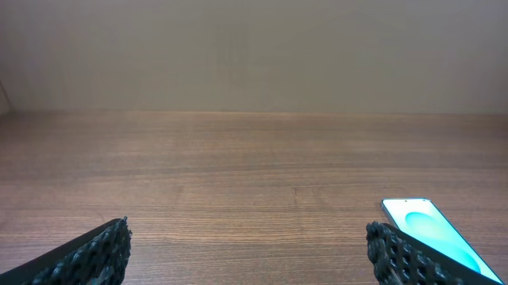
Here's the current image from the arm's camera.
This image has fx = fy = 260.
Looking down the gripper's axis, how far ahead of the tips is the blue-screened smartphone at pixel (413, 214) in cm? Just the number. -> 19
